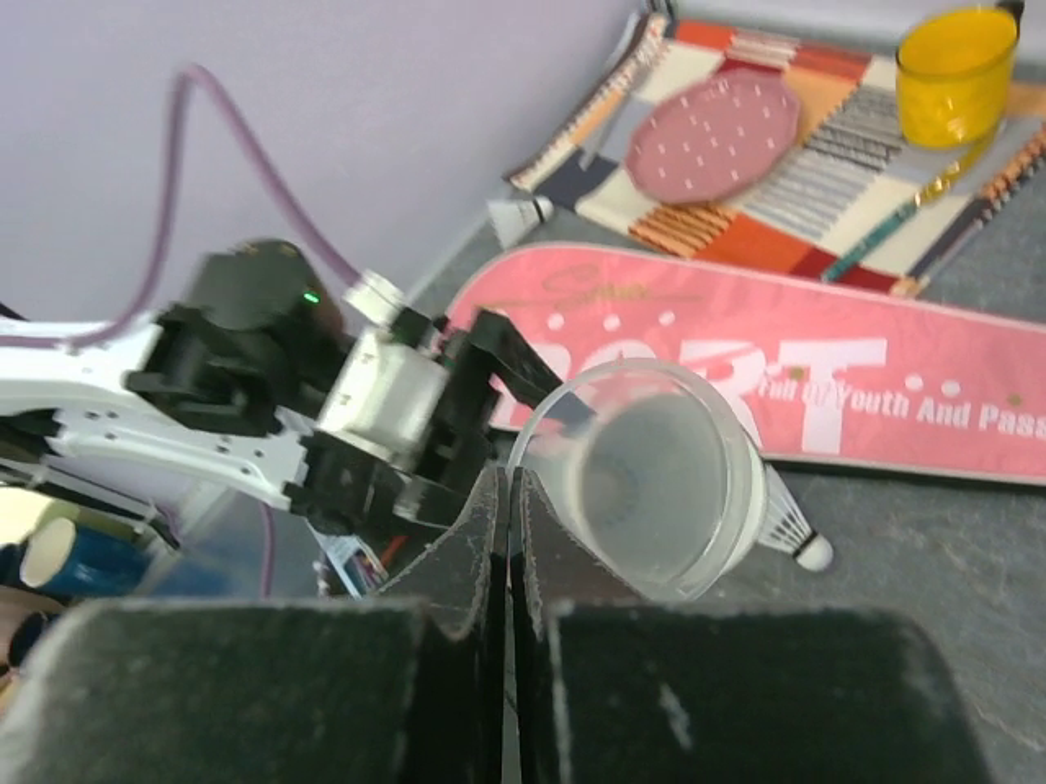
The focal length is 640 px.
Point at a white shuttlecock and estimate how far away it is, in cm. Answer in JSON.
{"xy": [786, 531], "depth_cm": 47.2}
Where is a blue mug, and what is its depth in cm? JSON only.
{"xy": [71, 559], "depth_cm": 73.6}
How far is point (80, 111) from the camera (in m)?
0.61
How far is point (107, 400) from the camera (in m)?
0.40
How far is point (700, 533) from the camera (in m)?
0.20
